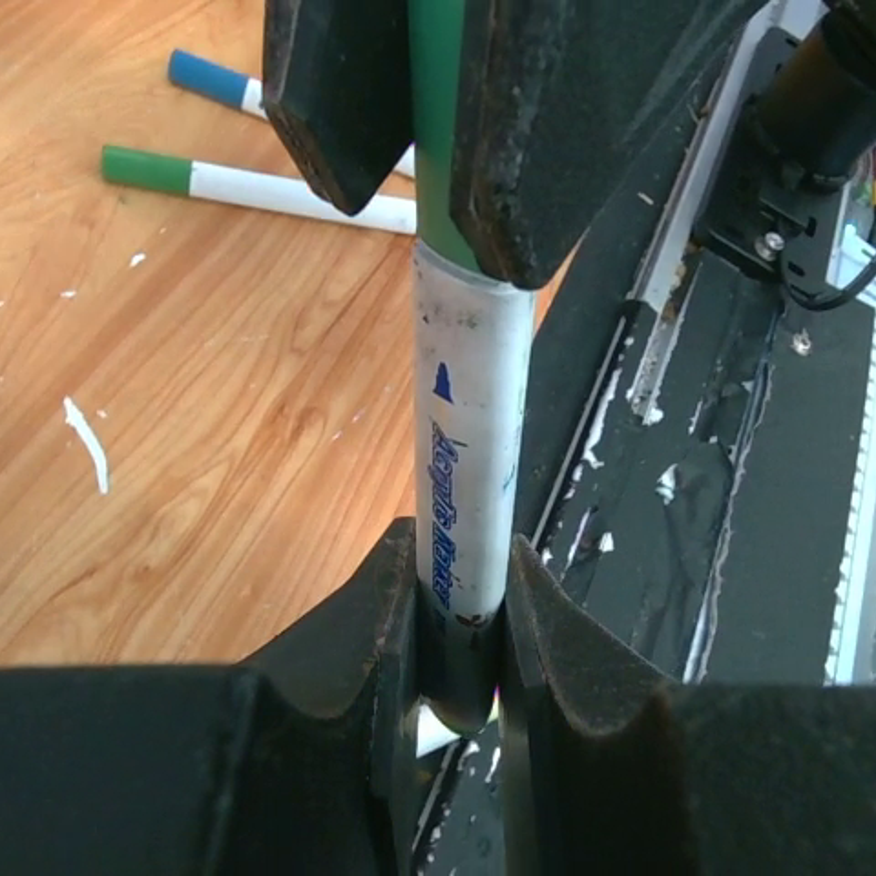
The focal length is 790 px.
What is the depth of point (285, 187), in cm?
29.4
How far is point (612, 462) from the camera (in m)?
0.303
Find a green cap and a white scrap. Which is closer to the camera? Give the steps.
Green cap: at (137, 168), depth ≈ 27.7 cm
White scrap: at (79, 424), depth ≈ 24.1 cm
Compare the depths: 24.1 < 27.7
Closer to the camera: white scrap
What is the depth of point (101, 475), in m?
0.237
